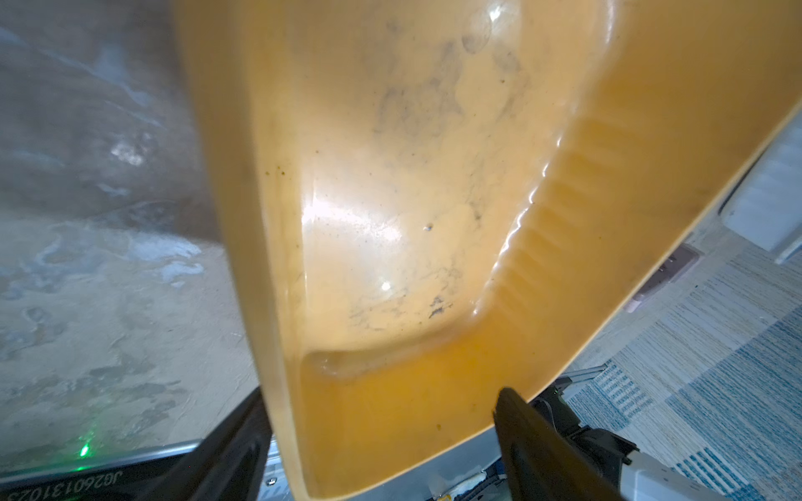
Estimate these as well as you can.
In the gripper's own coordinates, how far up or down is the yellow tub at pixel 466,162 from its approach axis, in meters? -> You'd move 0.061 m up.
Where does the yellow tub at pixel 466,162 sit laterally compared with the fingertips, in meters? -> Estimate: 0.034 m right.
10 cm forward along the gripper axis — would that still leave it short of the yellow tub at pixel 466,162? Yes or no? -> No.
